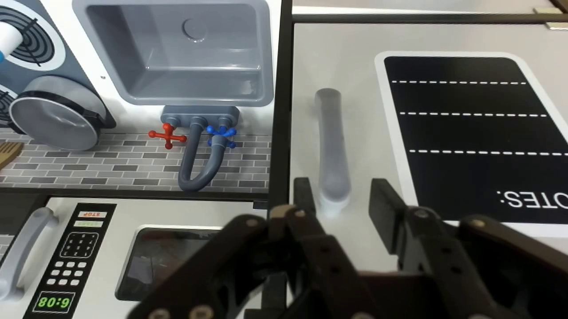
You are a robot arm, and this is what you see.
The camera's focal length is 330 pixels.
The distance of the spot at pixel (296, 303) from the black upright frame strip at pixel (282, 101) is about 20 cm.
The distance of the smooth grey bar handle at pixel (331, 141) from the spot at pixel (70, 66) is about 48 cm.
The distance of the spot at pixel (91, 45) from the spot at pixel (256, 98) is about 25 cm.
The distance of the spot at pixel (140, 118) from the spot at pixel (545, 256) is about 60 cm.
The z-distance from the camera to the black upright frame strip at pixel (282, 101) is 27 cm.
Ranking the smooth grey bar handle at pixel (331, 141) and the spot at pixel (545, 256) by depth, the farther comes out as the smooth grey bar handle at pixel (331, 141).
